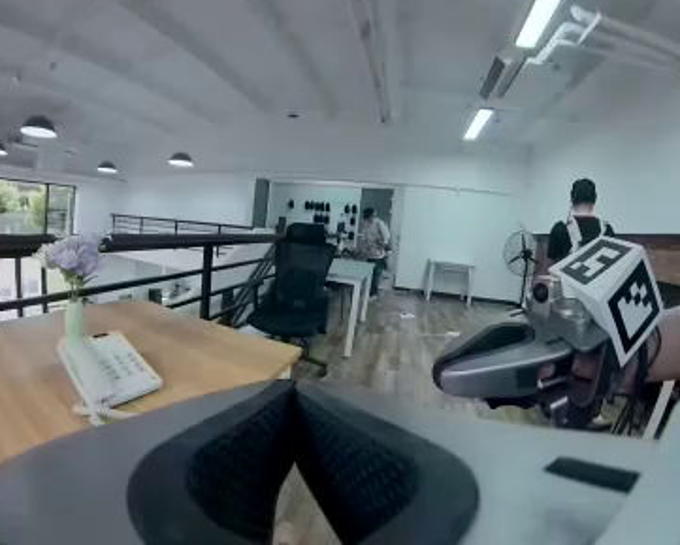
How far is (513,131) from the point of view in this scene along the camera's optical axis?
14.897 ft

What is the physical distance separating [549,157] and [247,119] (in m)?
6.03

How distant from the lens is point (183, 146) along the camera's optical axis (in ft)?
18.54

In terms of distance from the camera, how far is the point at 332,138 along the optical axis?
5.54m

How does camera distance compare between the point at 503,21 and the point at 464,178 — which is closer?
the point at 503,21

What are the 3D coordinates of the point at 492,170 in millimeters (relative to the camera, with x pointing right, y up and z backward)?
(2998, 1890, -5100)

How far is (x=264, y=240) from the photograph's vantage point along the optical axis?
233.9 cm

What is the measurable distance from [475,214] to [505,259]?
39.54 inches

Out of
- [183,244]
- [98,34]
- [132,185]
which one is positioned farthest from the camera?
[132,185]

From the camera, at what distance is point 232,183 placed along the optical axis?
5.64 metres

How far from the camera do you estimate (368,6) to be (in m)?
2.10

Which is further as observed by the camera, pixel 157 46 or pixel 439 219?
pixel 439 219

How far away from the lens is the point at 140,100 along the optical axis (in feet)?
13.14

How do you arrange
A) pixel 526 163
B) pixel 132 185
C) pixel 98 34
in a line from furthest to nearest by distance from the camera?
pixel 132 185 > pixel 526 163 > pixel 98 34

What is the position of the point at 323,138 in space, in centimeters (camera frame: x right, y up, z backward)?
(-29.8, 279.5, -555.9)

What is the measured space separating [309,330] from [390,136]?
15.710 ft

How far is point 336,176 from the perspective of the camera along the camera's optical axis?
18.352 feet

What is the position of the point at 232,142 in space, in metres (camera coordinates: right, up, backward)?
(-2.321, 2.880, -5.573)

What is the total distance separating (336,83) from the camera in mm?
4119

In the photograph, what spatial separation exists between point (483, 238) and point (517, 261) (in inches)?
29.06

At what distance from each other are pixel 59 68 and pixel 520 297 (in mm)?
8760

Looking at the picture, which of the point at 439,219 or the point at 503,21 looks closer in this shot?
the point at 503,21

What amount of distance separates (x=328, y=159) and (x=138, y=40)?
4.01 meters
